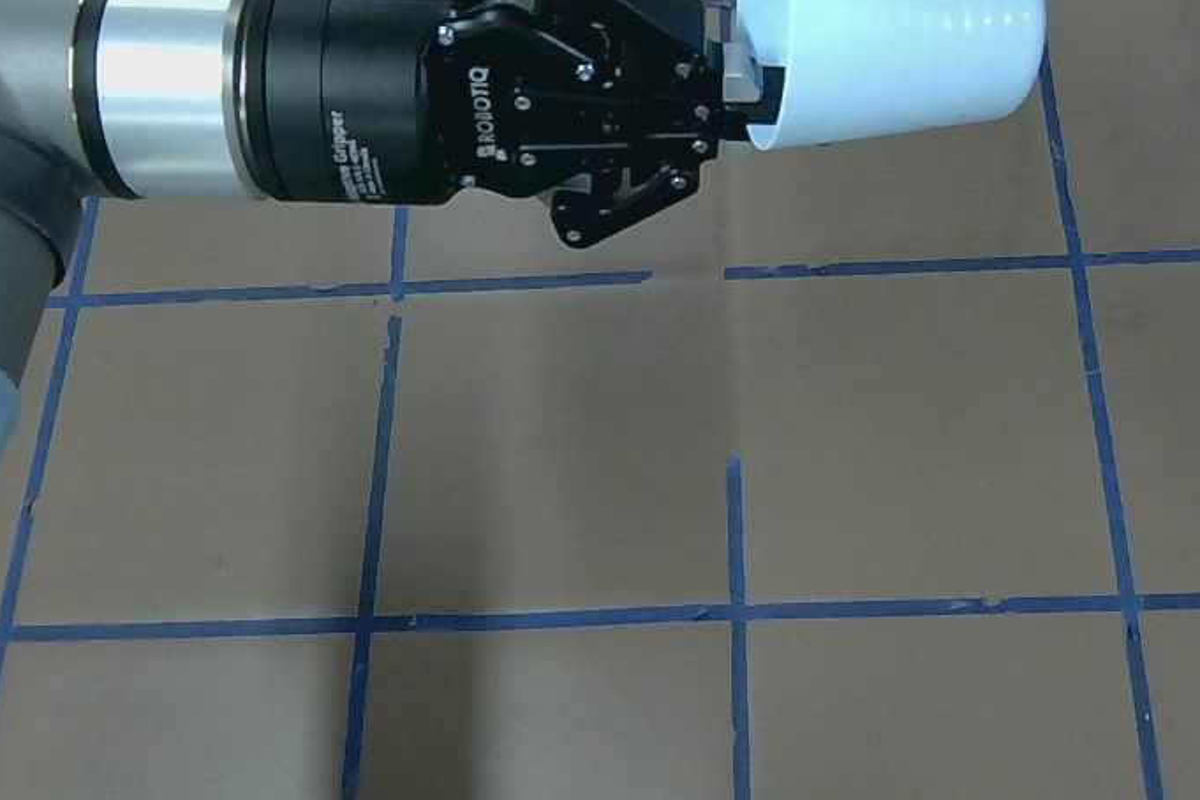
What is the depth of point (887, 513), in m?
0.806
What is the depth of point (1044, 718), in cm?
74.8
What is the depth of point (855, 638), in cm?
77.5
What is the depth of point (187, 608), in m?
0.803
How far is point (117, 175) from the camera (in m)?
0.388
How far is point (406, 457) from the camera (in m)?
0.840
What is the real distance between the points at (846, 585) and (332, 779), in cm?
34.1
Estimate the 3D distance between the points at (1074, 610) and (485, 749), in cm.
37.7
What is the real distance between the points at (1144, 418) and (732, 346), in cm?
28.2
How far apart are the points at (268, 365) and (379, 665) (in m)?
0.230
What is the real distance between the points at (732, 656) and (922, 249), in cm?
31.4
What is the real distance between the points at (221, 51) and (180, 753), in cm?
56.5
